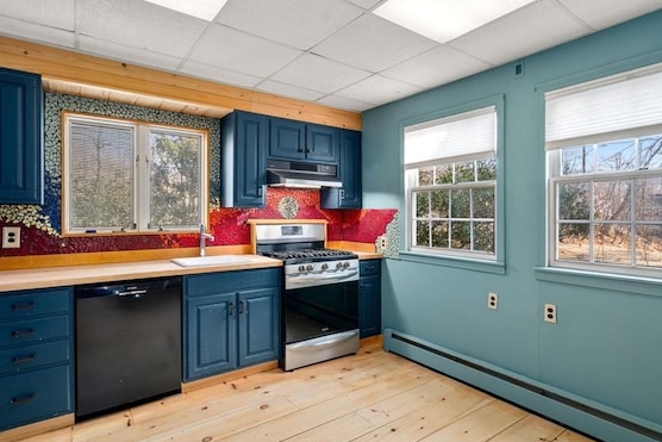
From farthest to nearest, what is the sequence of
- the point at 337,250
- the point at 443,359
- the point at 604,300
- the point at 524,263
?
1. the point at 337,250
2. the point at 443,359
3. the point at 524,263
4. the point at 604,300

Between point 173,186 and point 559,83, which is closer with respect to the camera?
point 559,83

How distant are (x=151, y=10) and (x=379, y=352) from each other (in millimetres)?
3330

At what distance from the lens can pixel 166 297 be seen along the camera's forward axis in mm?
2705

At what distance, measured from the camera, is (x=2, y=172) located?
241 centimetres

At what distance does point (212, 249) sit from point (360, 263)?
146 centimetres

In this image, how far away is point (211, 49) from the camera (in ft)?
8.39

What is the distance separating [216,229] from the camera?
11.7 feet

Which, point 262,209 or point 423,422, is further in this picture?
point 262,209

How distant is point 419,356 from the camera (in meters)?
3.35

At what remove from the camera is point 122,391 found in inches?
100

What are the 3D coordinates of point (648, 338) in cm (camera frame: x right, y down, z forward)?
(181, 67, 208)

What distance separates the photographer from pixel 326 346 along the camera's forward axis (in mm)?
3403

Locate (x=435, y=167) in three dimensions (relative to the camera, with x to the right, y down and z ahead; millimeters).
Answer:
(986, -509, 3446)

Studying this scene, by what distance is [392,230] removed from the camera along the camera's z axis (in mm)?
3788

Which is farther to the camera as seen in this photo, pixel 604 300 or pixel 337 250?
pixel 337 250

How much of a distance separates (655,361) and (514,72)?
2054 mm

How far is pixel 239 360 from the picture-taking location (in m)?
3.05

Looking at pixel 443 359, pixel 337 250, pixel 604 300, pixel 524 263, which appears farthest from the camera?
pixel 337 250

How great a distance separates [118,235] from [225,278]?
3.21 feet

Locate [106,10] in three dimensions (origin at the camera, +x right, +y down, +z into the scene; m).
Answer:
(-1.27, -1.19, 2.06)

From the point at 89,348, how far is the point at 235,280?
1.05 metres

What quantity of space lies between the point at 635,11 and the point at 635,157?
0.83m
